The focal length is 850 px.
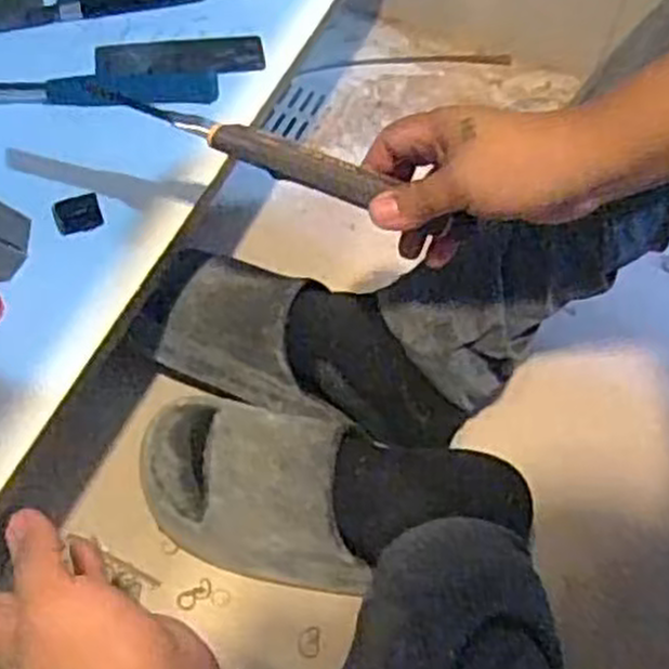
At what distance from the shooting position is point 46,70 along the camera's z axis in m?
0.638

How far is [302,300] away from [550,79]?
17.39 inches

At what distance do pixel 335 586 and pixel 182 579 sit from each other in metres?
0.110

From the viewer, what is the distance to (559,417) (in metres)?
0.715

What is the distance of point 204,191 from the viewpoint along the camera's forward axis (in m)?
0.605

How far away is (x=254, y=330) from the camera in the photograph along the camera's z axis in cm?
63.9

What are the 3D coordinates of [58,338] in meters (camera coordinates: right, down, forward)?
(-0.173, 0.002, 0.526)

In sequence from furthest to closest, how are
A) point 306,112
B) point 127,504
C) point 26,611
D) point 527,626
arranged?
1. point 306,112
2. point 127,504
3. point 527,626
4. point 26,611

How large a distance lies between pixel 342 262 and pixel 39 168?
0.289m

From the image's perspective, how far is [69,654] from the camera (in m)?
0.353

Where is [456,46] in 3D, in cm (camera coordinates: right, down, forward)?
(13.3, -31.7, 93.7)

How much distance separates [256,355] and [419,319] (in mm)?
127

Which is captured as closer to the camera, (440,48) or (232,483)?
(232,483)

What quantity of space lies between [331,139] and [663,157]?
46.4 centimetres

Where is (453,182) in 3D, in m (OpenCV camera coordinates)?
(0.064, -0.083, 0.468)

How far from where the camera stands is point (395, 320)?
24.28 inches

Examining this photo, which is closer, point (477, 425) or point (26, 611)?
point (26, 611)

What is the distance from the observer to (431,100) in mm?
898

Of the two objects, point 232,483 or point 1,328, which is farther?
point 232,483

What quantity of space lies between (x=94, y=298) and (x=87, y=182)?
4.10 inches

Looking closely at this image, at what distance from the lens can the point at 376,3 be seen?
36.76 inches

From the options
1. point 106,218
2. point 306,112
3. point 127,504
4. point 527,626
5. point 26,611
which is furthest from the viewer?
point 306,112

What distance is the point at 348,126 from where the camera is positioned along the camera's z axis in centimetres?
87.3
